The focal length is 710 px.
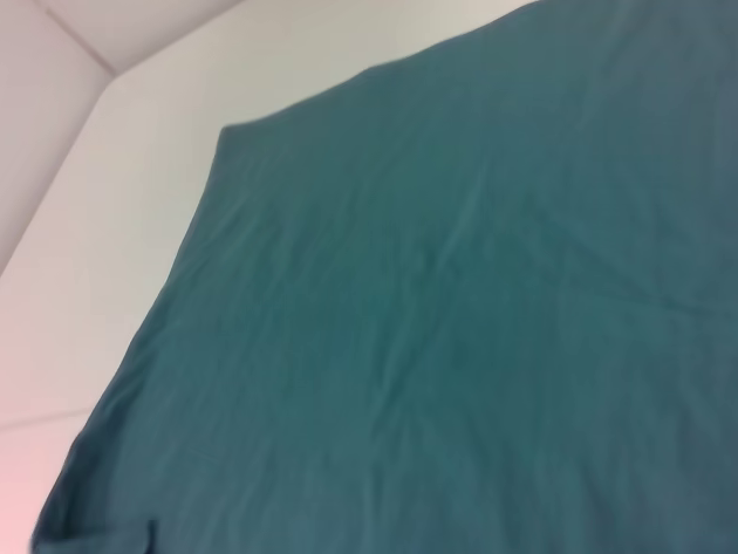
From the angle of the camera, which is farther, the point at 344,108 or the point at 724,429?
the point at 344,108

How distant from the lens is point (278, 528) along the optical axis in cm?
37.9

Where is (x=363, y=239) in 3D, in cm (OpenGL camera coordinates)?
(-0.4, 2.6, -48.9)

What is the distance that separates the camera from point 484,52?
54.4cm

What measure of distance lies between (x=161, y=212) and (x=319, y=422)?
376mm

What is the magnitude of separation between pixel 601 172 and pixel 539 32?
0.169 metres

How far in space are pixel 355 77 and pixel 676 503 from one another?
474 millimetres

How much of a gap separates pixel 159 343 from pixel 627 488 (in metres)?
0.384

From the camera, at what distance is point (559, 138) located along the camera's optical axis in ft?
1.431

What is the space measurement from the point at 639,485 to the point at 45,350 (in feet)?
1.843

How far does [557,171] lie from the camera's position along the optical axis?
0.420 meters

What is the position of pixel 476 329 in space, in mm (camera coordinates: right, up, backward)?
(58, -29, -382)

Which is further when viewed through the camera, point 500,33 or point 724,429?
point 500,33

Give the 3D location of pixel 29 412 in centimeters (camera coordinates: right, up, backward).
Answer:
(-28.9, -11.6, -61.3)

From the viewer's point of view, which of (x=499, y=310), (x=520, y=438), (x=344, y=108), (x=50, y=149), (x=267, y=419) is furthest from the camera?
(x=50, y=149)

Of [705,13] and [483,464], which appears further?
[705,13]

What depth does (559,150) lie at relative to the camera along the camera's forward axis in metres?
0.430

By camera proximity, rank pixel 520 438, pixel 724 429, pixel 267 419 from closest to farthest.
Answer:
pixel 724 429 < pixel 520 438 < pixel 267 419

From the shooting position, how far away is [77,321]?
66.6cm

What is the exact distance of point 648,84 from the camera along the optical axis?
1.377 ft

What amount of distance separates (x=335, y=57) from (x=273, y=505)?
0.453m

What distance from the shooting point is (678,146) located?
1.240 ft

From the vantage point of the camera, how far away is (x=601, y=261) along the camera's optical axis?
0.362 m
